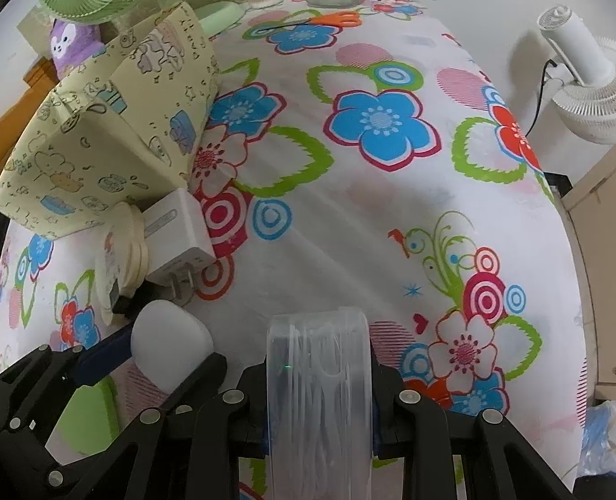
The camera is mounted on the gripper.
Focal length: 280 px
[INFO] depth at the spot at pixel (203,226) (metres): 0.16
[INFO] distance from camera to the spot at pixel (123,224) (metres): 0.14
[INFO] farther from lens, the spot at pixel (253,351) or the spot at pixel (335,375): spot at pixel (253,351)
[INFO] far object the spot at pixel (284,84) vs the spot at pixel (512,191): spot at pixel (284,84)
[INFO] the spot at pixel (384,493) depth (from camera) (metres): 0.10
[INFO] the spot at pixel (123,224) to the spot at pixel (512,191) dist (metres): 0.25
[INFO] the spot at pixel (335,375) ↔ the spot at pixel (253,351) distance (metres): 0.08
